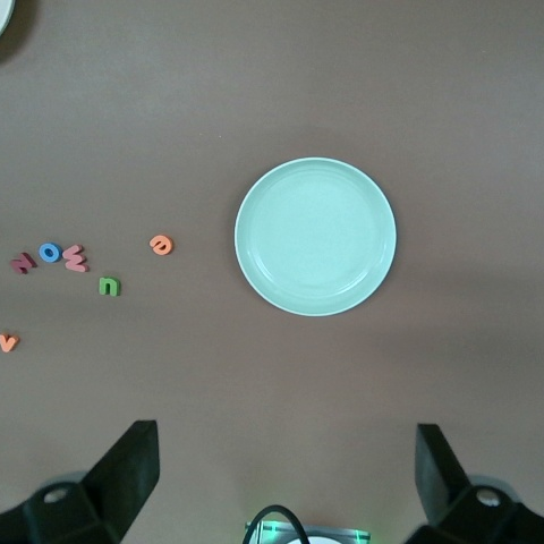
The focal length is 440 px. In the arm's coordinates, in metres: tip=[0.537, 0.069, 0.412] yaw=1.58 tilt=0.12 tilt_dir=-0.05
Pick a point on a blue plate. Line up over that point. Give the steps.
Blue plate: at (315, 223)
Where the gripper would land: (310, 245)
Error right in the image ≈ 0.007 m
Error up in the image ≈ 0.028 m
Image right, in the arm's axes = (cos(yaw), sin(yaw)) = (cos(1.58), sin(1.58)) = (-0.009, 1.000)
Image up, in the arm's axes = (-sin(yaw), cos(yaw)) = (-1.000, -0.009)
Move = error right × image right + error up × image up = 0.007 × (-0.009, 1.000) + 0.028 × (-1.000, -0.009) = (-0.028, 0.007) m
Target = tip + move = (0.537, 0.069) + (-0.028, 0.007) = (0.509, 0.076) m
Length of the move = √((-0.028)² + 0.007²) = 0.029 m
Lined up to begin with (within 0.02 m)? 0.029 ≥ 0.02, so no
